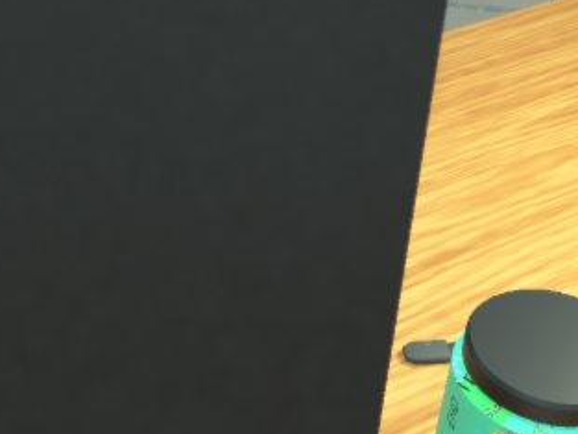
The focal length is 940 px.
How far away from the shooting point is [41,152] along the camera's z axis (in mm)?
248

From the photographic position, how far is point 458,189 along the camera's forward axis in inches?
30.90

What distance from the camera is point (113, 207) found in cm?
26.1

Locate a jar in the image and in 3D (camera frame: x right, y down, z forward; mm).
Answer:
(529, 429), at (108, 96, 442)

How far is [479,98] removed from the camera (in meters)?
0.899

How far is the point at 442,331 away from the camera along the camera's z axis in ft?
2.146

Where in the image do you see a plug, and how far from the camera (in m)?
[429, 351], 0.628 m
